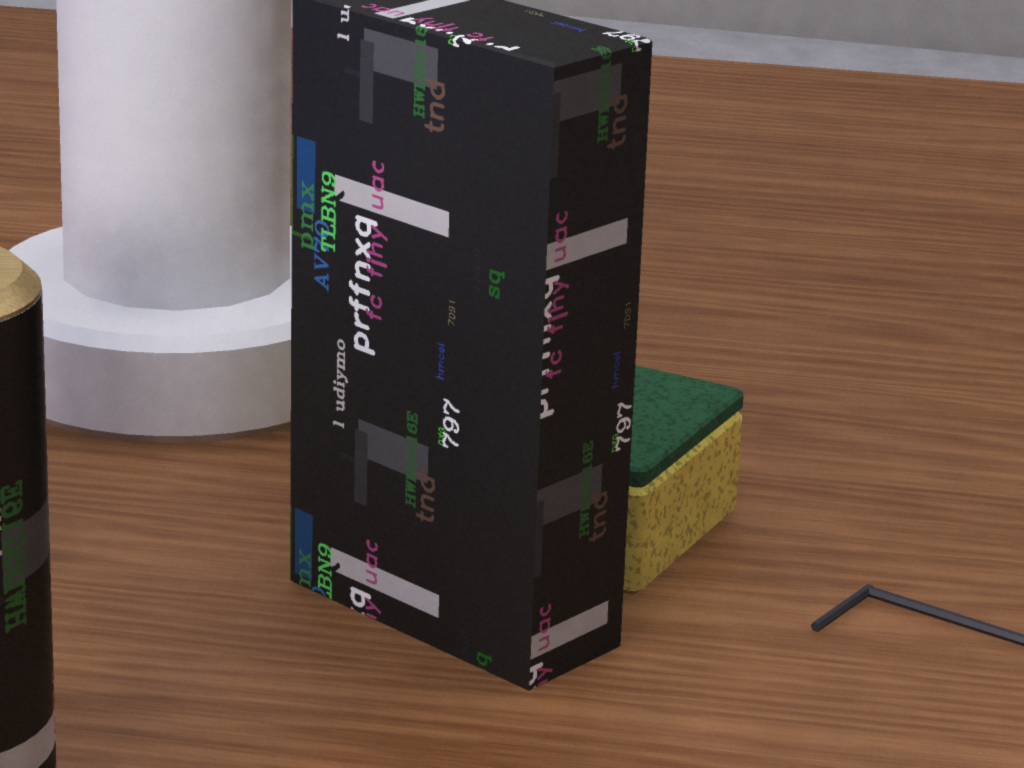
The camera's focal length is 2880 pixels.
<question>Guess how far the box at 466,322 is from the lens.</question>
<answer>About 71.5 centimeters.</answer>
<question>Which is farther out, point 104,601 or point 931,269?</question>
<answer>Point 931,269.</answer>
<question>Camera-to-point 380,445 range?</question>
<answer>About 74.9 centimeters.</answer>
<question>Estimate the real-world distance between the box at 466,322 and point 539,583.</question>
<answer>About 6.9 centimeters.</answer>
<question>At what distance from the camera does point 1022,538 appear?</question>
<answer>About 83.2 centimeters.</answer>
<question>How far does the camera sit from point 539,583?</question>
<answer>About 72.4 centimeters.</answer>
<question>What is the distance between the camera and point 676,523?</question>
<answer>About 80.1 centimeters.</answer>
